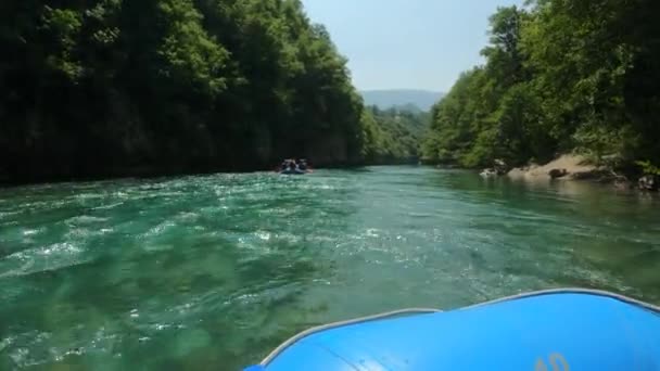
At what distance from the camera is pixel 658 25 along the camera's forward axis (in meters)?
17.8

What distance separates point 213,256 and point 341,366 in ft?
20.9

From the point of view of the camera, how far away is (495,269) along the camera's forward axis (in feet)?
25.3

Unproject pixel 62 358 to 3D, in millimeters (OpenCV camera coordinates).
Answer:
(-2174, 1407, 4492)

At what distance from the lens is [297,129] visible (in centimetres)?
5619

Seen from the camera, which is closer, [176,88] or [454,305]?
[454,305]

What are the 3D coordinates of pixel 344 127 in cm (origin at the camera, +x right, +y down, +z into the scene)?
(176, -699, 6650)

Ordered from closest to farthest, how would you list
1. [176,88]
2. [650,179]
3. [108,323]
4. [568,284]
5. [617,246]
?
1. [108,323]
2. [568,284]
3. [617,246]
4. [650,179]
5. [176,88]

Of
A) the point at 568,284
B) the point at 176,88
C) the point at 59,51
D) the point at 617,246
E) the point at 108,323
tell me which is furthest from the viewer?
the point at 176,88

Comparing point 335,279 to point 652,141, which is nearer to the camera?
point 335,279

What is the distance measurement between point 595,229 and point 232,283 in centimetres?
768

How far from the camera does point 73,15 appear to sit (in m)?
25.1

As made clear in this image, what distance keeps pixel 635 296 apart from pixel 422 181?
21.6 meters

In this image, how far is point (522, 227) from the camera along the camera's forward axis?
37.4 feet

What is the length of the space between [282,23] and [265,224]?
1837 inches

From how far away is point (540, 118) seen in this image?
3131 cm

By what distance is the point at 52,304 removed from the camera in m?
5.88

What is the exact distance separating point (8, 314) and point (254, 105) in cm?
4030

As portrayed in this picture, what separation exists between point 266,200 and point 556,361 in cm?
1416

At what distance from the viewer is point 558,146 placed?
33.8 metres

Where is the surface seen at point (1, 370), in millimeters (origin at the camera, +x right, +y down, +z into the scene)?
(-2545, 1434, 4285)

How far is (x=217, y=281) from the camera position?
6918 millimetres

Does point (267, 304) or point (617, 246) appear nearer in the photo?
point (267, 304)
